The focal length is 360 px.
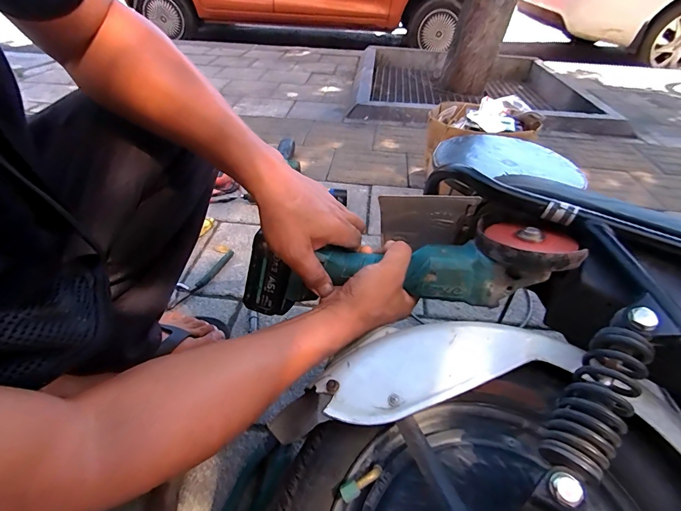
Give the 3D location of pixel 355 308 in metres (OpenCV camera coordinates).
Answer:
(0.016, 0.055, 0.374)

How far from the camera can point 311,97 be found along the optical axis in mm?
1717

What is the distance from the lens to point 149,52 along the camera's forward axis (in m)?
0.34

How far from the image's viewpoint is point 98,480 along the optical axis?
21.5 centimetres

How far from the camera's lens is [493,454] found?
0.31 meters

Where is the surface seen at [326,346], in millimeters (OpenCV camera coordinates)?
(-13, 87, 348)

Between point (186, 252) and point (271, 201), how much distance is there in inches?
9.04

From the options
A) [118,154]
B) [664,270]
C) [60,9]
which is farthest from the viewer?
[118,154]

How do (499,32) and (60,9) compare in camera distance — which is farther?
(499,32)

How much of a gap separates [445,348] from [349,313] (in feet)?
0.33

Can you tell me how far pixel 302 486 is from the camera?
32.5 cm

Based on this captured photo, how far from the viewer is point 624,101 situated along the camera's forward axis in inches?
71.29

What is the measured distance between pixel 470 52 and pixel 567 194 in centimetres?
176.8

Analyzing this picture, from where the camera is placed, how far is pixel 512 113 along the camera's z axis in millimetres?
1006

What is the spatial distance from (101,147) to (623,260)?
542mm

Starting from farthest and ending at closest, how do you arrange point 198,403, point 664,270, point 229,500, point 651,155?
1. point 651,155
2. point 229,500
3. point 664,270
4. point 198,403

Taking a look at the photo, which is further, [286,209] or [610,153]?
[610,153]

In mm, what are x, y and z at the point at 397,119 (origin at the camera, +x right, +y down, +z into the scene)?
(232, -554, 1476)

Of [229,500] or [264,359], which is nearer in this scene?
[264,359]

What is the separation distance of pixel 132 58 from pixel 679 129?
2.10 metres

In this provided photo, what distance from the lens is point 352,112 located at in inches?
59.16

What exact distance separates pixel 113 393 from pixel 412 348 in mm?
256

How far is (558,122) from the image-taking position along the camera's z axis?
4.765ft
